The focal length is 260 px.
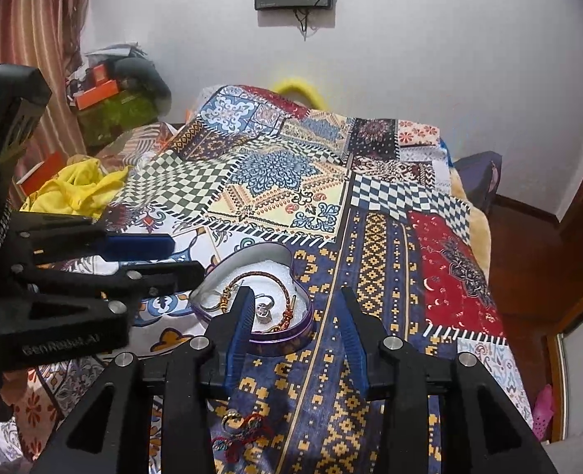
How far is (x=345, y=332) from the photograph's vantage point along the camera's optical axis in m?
0.101

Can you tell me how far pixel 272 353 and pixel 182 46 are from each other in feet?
5.770

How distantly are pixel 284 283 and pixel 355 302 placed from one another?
0.124 metres

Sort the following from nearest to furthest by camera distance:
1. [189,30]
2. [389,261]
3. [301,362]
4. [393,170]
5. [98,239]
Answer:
[98,239] < [301,362] < [389,261] < [393,170] < [189,30]

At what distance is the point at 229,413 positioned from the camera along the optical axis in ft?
0.496

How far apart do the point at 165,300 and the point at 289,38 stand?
55.02 inches

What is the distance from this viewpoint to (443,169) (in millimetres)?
541

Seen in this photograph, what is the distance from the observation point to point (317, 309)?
219 millimetres

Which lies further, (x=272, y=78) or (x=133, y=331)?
(x=272, y=78)

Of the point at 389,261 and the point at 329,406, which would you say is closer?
the point at 329,406

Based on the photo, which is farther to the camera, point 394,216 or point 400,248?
point 394,216

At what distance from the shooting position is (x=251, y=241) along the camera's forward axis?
11.26 inches

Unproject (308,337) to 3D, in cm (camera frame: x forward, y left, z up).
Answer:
(19.3, -1.3, -8.0)

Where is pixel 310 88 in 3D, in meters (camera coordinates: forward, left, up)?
(1.243, -0.107, 0.817)

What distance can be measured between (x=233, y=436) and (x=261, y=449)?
22mm

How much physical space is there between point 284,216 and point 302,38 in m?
1.258

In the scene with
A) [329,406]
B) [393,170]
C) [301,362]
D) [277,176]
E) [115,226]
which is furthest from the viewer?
[393,170]

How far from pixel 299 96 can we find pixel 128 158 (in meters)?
0.937

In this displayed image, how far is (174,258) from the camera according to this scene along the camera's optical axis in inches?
10.60

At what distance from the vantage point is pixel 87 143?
51.60 inches

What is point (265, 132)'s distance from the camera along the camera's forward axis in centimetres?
58.6

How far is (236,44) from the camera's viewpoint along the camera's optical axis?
1.139m

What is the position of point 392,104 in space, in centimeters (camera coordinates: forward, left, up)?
(117.6, -54.8, 71.4)
